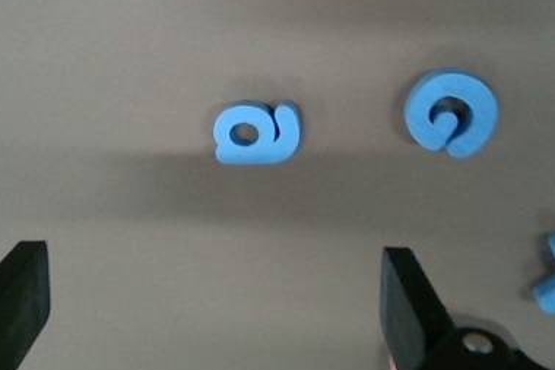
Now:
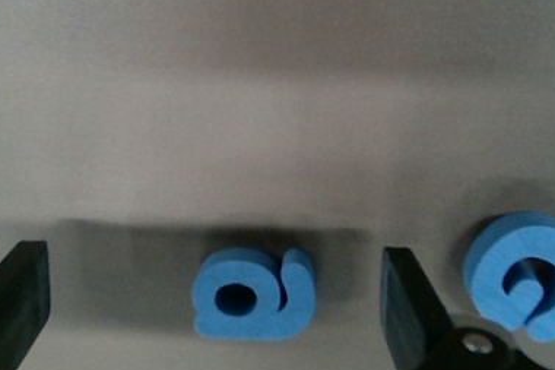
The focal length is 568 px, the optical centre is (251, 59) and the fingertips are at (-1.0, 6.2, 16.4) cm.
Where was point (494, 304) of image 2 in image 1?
[423, 131]
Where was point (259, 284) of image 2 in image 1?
[260, 123]
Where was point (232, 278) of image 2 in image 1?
[241, 118]
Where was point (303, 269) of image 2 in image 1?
[290, 111]
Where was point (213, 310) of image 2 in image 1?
[229, 142]
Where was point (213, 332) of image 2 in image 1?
[229, 157]
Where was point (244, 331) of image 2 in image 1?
[251, 155]
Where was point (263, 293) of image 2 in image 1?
[263, 129]
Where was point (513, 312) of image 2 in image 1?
[437, 136]
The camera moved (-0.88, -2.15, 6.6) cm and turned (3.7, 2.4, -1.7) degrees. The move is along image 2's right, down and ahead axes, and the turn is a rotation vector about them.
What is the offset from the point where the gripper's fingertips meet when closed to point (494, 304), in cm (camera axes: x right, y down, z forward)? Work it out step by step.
In image 1: (423, 131)
Lens distortion: small
Corrected for the turn = (423, 131) rotated by (-3.7, -2.4, 1.7) degrees = (396, 172)
Parallax in y = 172 − 304 = -132 px
Pixels from centre = 172 − 59 = 113 px
Depth = (focal length × move down − pixels from centre × move ahead) ÷ parallax = (568 × (-2.15) − 113 × 6.6) ÷ (-132) = (-1221.2 − 745.8) ÷ (-132) = -1967 ÷ (-132) = 14.9 cm
Right of the camera = (x − centre x) × depth ÷ focal length = (494 − 251) × 14.9 ÷ 568 = 6.4 cm
Down from the camera = (y − centre y) × depth ÷ focal length = (304 − 59) × 14.9 ÷ 568 = 6.4 cm
From the fingertips = (right, down, depth) − fingertips = (6.4, 6.4, 14.9) − (-1.0, 6.2, 16.4) = (7.4, 0.2, -1.5) cm
Would the fingertips close on that exact spot? no
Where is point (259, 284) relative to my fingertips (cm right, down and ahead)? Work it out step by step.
In image 1: (260, 123)
Lens distortion: small
Corrected for the turn = (260, 123) rotated by (-3.7, -2.4, 1.7) degrees = (234, 160)
Parallax in y = 160 − 284 = -124 px
Pixels from centre = 160 − 59 = 101 px
Depth = (focal length × move down − pixels from centre × move ahead) ÷ parallax = (568 × (-2.15) − 101 × 6.6) ÷ (-124) = (-1221.2 − 666.6) ÷ (-124) = -1887.8 ÷ (-124) = 15.2 cm
Right of the camera = (x − centre x) × depth ÷ focal length = (259 − 251) × 15.2 ÷ 568 = 0.2 cm
Down from the camera = (y − centre y) × depth ÷ focal length = (284 − 59) × 15.2 ÷ 568 = 6.0 cm
From the fingertips = (right, down, depth) − fingertips = (0.2, 6.0, 15.2) − (-1.0, 6.2, 16.4) = (1.2, -0.2, -1.2) cm
Would the fingertips close on that exact spot? yes
